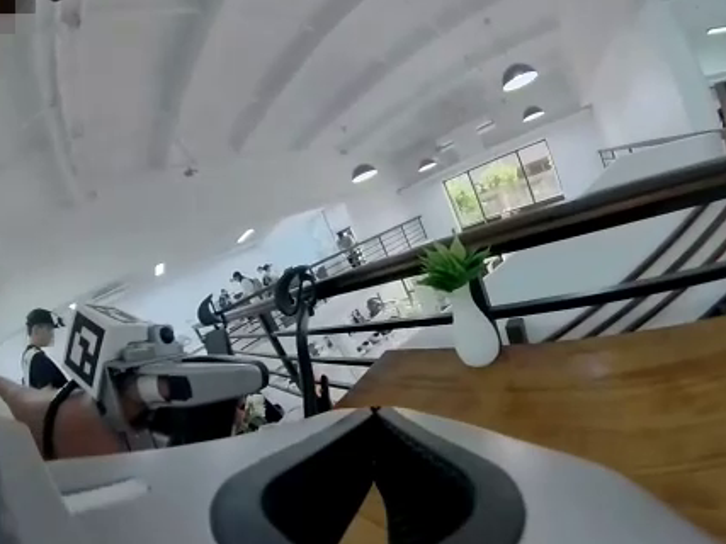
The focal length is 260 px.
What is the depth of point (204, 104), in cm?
269.8
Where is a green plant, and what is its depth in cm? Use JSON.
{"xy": [449, 266], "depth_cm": 51.5}
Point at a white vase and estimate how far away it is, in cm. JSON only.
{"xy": [476, 342], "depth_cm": 56.9}
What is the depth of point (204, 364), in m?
0.18
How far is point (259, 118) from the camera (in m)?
3.56
